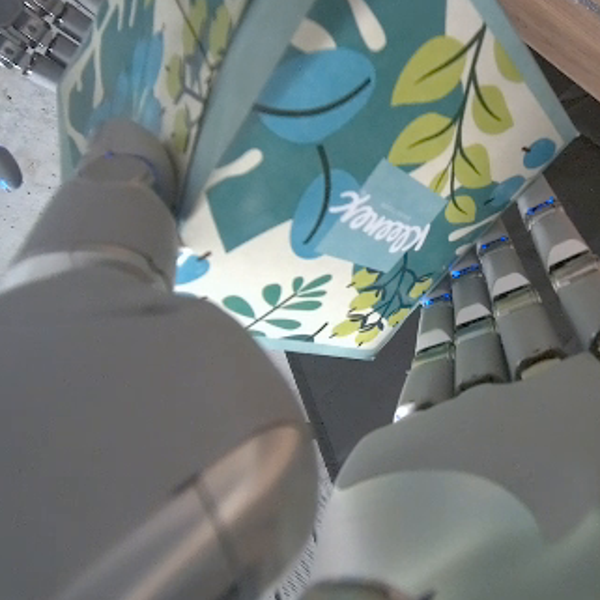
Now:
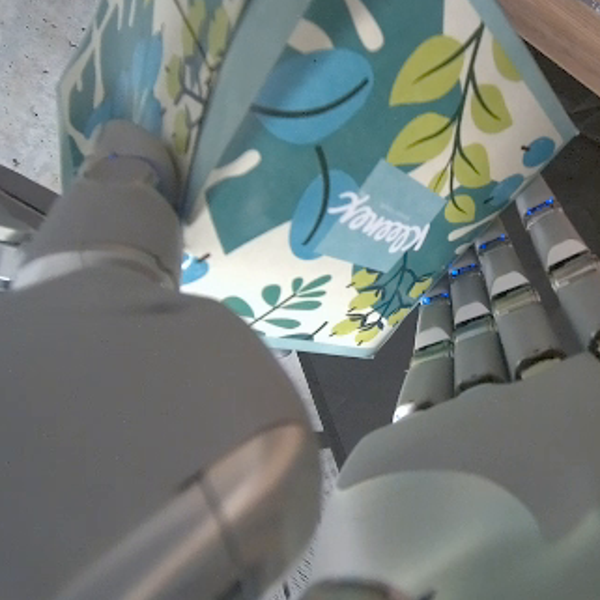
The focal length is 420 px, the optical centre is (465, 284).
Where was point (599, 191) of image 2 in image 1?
[579, 180]
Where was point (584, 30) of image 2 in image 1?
[563, 20]
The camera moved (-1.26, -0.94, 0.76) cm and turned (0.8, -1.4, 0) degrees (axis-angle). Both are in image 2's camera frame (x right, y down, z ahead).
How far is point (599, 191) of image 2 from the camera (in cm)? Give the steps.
Match in image 1: (579, 180)
Lens distortion: small, but non-square pixels can throw off triangulation
Depth by eye ≈ 68.6 cm
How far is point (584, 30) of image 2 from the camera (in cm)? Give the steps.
Match in image 1: (563, 20)
Lens distortion: small, but non-square pixels can throw off triangulation
Depth by eye ≈ 54.7 cm
